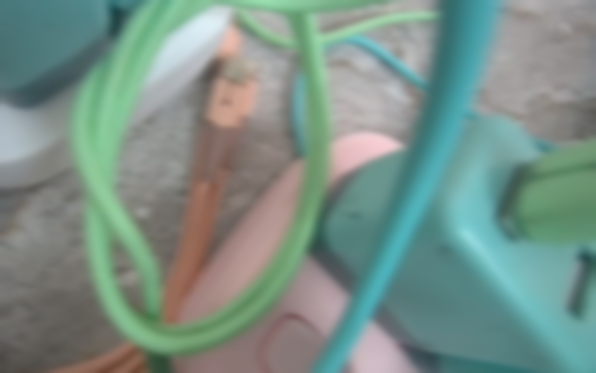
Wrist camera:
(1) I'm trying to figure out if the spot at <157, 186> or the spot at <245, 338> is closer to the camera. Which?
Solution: The spot at <245, 338>
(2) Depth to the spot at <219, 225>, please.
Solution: Approximately 0.120 m
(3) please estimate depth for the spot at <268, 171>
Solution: Approximately 0.132 m
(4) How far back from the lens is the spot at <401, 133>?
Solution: Approximately 0.165 m
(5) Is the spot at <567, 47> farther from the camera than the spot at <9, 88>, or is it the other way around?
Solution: The spot at <567, 47>
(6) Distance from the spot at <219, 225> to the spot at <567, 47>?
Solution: Approximately 0.234 m
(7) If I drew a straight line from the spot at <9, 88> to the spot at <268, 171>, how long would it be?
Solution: Approximately 0.081 m
